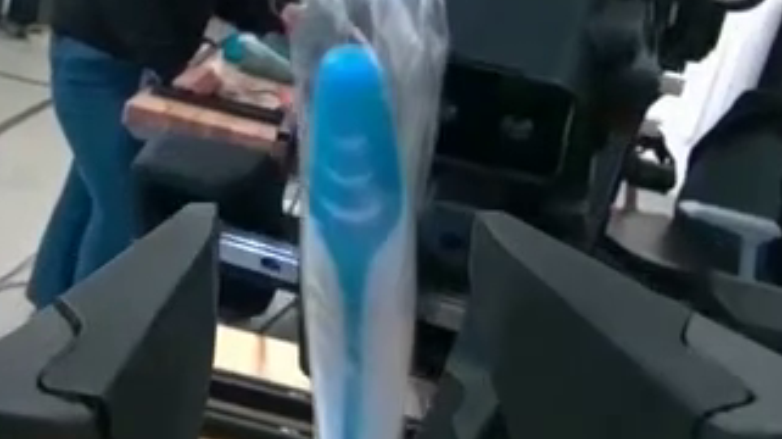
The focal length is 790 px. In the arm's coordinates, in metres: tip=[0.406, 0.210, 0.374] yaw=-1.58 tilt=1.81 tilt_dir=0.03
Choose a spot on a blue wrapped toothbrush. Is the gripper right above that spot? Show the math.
Blue wrapped toothbrush: at (349, 259)
Where the gripper would land: (324, 387)
Offset right in the picture ~ -0.002 m
Offset up in the picture ~ -0.014 m, after correcting for the viewing angle (in raw pixels, the point is above the landing spot)
Picture right, in the arm's axes = (cos(yaw), sin(yaw)) = (cos(-1.58), sin(-1.58)) = (-0.009, -1.000)
Picture up, in the arm's axes = (-sin(yaw), cos(yaw)) = (1.000, -0.009)
Move = offset right * picture right + offset up * picture up = -0.002 * (-0.009, -1.000) + (-0.014) * (1.000, -0.009) = (-0.014, 0.002) m
Goal = tip + move = (0.406, 0.210) + (-0.014, 0.002) = (0.392, 0.212) m
Distance to move = sqrt((-0.014)**2 + 0.002**2) = 0.014 m
Lined up (within 0.02 m)? 0.014 < 0.02, so yes
